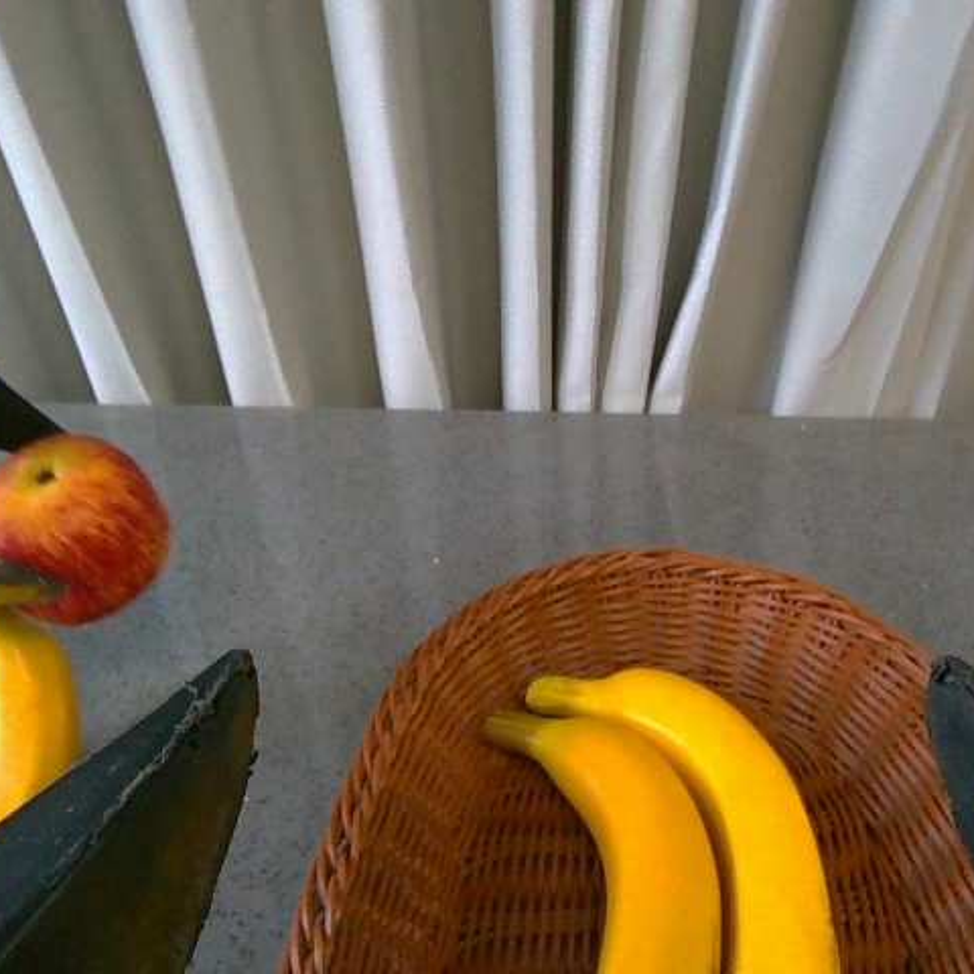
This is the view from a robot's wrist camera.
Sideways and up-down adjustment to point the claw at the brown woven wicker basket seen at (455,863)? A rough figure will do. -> 1 inch left and 8 inches down
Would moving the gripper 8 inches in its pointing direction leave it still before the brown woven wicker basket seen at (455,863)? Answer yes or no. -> no
